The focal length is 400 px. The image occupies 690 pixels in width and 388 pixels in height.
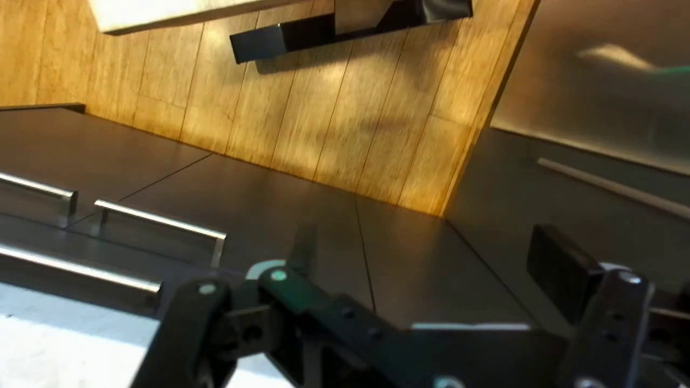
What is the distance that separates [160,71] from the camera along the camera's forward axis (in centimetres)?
103.9

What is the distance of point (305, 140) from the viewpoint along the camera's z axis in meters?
1.10

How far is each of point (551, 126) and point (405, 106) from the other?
0.40 m

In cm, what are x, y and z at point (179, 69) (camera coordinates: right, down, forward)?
(-44.2, -33.2, 103.9)

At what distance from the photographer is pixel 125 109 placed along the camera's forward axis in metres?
1.06

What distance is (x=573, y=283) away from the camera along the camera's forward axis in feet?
0.43

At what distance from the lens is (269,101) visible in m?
1.07

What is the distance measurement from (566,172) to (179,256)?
622mm

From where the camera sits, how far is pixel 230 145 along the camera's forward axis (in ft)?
3.58

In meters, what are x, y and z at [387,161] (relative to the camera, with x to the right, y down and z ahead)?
(0.112, -0.095, 1.116)

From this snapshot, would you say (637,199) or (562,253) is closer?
(562,253)

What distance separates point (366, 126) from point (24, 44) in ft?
2.96

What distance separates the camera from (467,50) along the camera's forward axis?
1.05 m

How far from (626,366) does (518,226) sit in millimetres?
744

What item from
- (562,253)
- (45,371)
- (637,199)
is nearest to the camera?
(562,253)

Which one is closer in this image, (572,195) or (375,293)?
(375,293)

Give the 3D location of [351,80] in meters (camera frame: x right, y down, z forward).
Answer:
(0.010, -0.310, 1.060)

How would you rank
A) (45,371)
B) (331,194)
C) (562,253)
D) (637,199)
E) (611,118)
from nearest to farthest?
1. (562,253)
2. (45,371)
3. (637,199)
4. (611,118)
5. (331,194)

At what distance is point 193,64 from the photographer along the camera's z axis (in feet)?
3.40

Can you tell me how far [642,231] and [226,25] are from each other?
0.98m

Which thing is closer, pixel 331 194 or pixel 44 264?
pixel 44 264

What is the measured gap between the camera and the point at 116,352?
0.31 metres

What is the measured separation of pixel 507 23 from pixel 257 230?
33.68 inches
